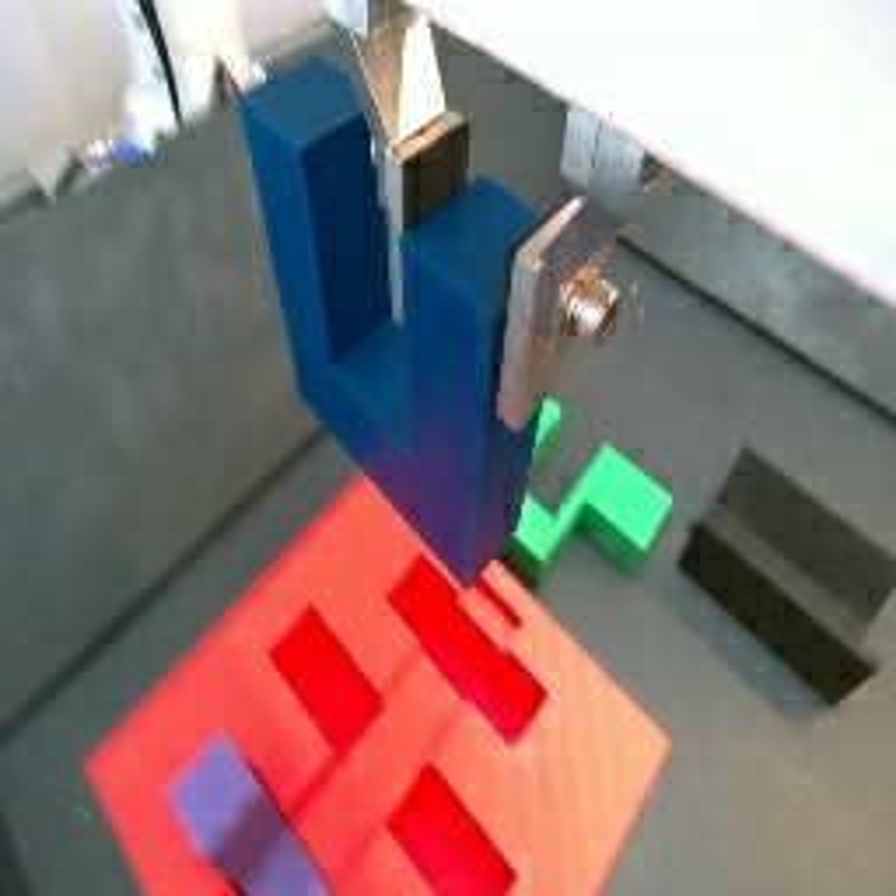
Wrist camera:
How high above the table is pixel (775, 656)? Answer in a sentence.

It's 0.0 centimetres up.

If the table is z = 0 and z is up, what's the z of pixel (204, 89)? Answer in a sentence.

It's 11.8 centimetres up.

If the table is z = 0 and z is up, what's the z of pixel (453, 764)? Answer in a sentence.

Its height is 5.2 centimetres.

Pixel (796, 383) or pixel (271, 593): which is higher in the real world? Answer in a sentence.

Pixel (271, 593) is higher.

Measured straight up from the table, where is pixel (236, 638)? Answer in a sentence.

It's 5.4 centimetres up.

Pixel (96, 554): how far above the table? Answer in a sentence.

It's 3.6 centimetres up.

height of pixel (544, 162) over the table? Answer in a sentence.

Its height is 4.0 centimetres.

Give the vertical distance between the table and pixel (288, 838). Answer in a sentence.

Its height is 4.4 centimetres.

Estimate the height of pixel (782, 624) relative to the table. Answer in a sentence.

It's 2.6 centimetres up.

